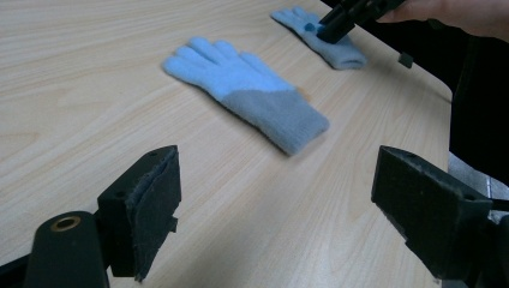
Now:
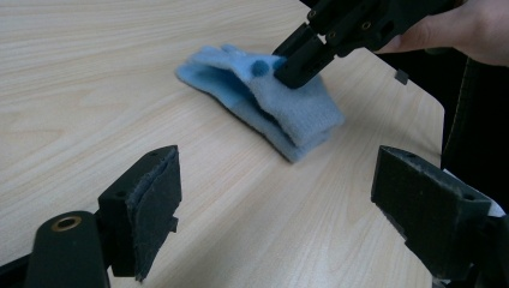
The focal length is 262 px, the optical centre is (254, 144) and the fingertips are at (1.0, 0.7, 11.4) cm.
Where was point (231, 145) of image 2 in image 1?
[223, 141]
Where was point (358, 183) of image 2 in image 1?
[360, 175]
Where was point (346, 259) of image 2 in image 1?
[348, 258]
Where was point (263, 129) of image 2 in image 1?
[257, 122]
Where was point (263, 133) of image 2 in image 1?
[257, 126]
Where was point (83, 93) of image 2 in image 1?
[61, 92]
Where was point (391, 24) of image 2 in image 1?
[385, 2]
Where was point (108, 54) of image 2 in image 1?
[89, 50]
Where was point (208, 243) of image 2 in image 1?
[201, 243]
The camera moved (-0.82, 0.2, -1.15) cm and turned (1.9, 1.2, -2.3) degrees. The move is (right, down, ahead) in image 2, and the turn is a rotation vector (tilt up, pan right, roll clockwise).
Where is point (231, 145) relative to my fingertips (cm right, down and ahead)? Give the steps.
Match in image 1: (223, 141)
Lens distortion: small
With the camera's turn undone = (223, 141) rotated by (-1.9, -1.2, 2.3) degrees = (217, 148)
Parallax in x = 217 - 231 = -14 px
Pixels from centre = 217 - 254 = -37 px
Depth = (focal length * move right - pixels from centre * move ahead) / parallax = (262 * (-0.82) - (-37) * (-1.15)) / (-14) = (-214.84 - 42.55) / (-14) = -257.39 / (-14) = 18.4 cm
Right of the camera = (x - centre x) * depth / focal length = (231 - 254) * 18.4 / 262 = -1.6 cm
Down from the camera = (y - centre y) * depth / focal length = (145 - 144) * 18.4 / 262 = 0.1 cm
Offset = (right, down, depth) - fingertips = (-1.6, 0.1, 18.4) - (1.0, 0.7, 11.4) = (-2.6, -0.6, 7.0) cm
Between the fingers? no
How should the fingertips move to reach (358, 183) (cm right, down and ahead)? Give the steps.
Match in image 1: (360, 175)
Lens distortion: small
With the camera's turn undone = (360, 175) rotated by (-1.9, -1.2, 2.3) degrees = (353, 188)
Parallax in x = 353 - 358 = -5 px, too small to triangulate
Depth: about 21.6 cm
Right of the camera = (x - centre x) * depth / focal length = (358 - 254) * 21.6 / 262 = 8.6 cm
Down from the camera = (y - centre y) * depth / focal length = (183 - 144) * 21.6 / 262 = 3.2 cm
Offset = (right, down, depth) - fingertips = (8.6, 3.2, 21.6) - (1.0, 0.7, 11.4) = (7.6, 2.5, 10.2) cm
Between the fingers? no
